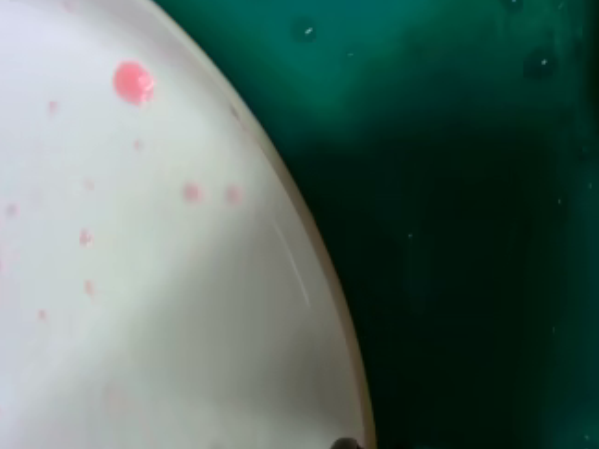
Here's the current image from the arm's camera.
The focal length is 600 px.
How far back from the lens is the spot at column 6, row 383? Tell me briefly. Measured from the camera, the spot at column 6, row 383 is 12.9 cm away.
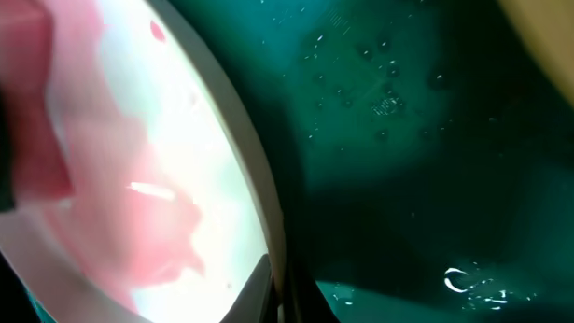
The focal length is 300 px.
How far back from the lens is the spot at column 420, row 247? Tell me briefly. Measured from the camera, the spot at column 420, row 247 is 7.9 cm away.
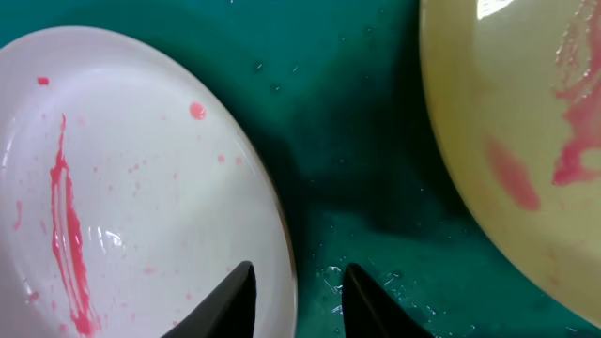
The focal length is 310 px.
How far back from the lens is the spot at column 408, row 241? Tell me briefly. Measured from the camera, the spot at column 408, row 241 is 11.1 cm away.
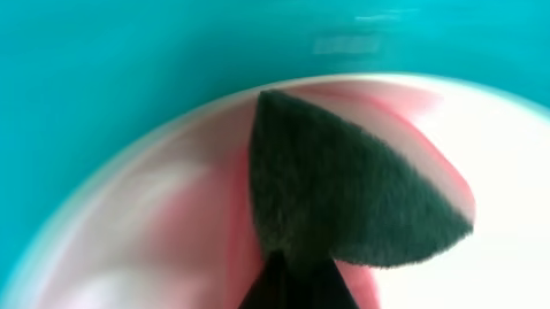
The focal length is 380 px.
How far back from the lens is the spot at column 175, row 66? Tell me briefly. Measured from the camera, the spot at column 175, row 66 is 10.9 cm away.
